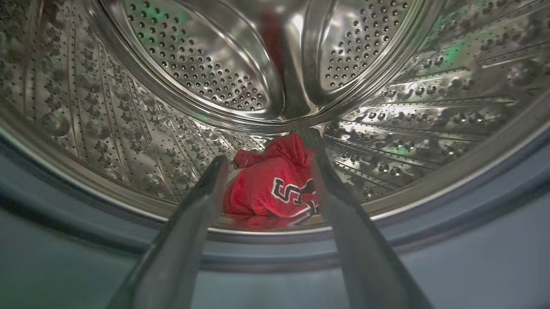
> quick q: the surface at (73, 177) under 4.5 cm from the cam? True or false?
false
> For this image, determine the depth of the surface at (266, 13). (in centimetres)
about 33.2 cm
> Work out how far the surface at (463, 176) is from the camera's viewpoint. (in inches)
about 5.8 in
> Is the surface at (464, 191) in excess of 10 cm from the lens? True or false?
true
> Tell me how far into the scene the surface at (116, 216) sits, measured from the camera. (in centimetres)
about 12.6 cm
